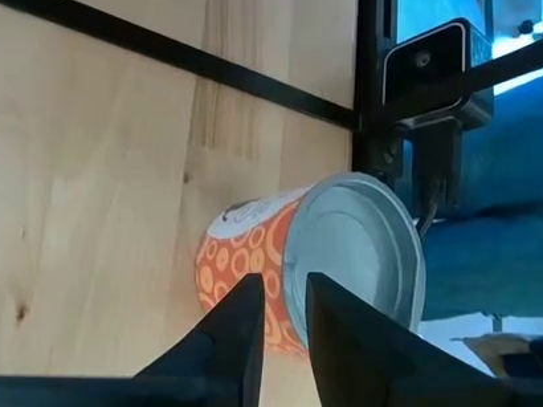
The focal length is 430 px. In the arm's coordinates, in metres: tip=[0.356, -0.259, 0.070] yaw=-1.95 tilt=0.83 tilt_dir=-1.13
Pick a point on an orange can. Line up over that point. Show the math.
Orange can: pixel (285, 236)
Where the gripper would land: (165, 299)
Gap right in the image ≈ 0.009 m
Gap up in the image ≈ 0.016 m
Image right, in the arm's axes = (cos(yaw), sin(yaw)) = (cos(-1.95), sin(-1.95)) = (-0.370, -0.929)
Image up, in the arm's axes = (-sin(yaw), cos(yaw)) = (0.929, -0.370)
Move = gap right · image right + gap up · image up = 0.009 · (-0.370, -0.929) + 0.016 · (0.929, -0.370) = (0.012, -0.014) m
New position = tip + move = (0.356, -0.259) + (0.012, -0.014) = (0.368, -0.273) m
Length of the move = √(0.012² + (-0.014)²) = 0.018 m
Lined up already (within 0.02 m)? 0.018 < 0.02, so yes
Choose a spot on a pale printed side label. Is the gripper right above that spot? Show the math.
Pale printed side label: pixel (246, 214)
Where the gripper would land: (165, 299)
Gap right in the image ≈ 0.015 m
Gap up in the image ≈ 0.029 m
Image right, in the arm's axes = (cos(yaw), sin(yaw)) = (cos(-1.95), sin(-1.95)) = (-0.370, -0.929)
Image up, in the arm's axes = (-sin(yaw), cos(yaw)) = (0.929, -0.370)
Move = gap right · image right + gap up · image up = 0.015 · (-0.370, -0.929) + 0.029 · (0.929, -0.370) = (0.021, -0.025) m
New position = tip + move = (0.356, -0.259) + (0.021, -0.025) = (0.377, -0.284) m
Length of the move = √(0.021² + (-0.025)²) = 0.033 m
Lined up (within 0.02 m)? 0.033 ≥ 0.02, so no
